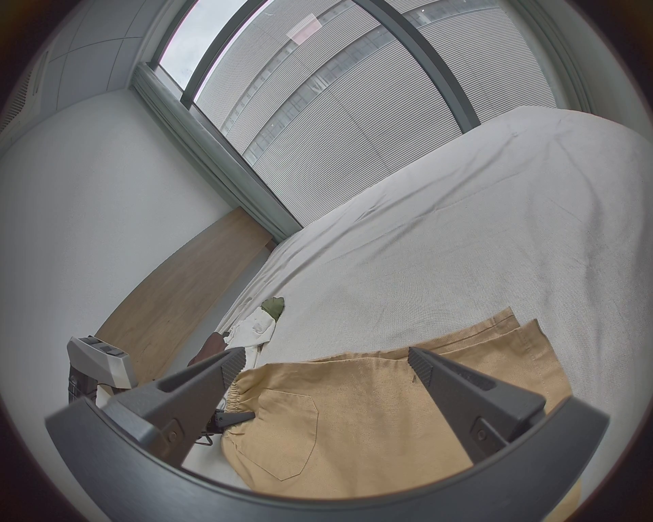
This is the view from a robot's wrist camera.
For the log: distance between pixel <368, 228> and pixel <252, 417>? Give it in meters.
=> 0.542 meters
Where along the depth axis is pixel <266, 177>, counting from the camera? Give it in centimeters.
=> 127.1 centimeters
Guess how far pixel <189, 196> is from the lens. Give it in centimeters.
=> 108.4 centimeters
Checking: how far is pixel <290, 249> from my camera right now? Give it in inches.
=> 40.5 inches
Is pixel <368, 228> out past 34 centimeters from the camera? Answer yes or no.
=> yes
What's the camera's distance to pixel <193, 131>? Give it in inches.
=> 37.1 inches
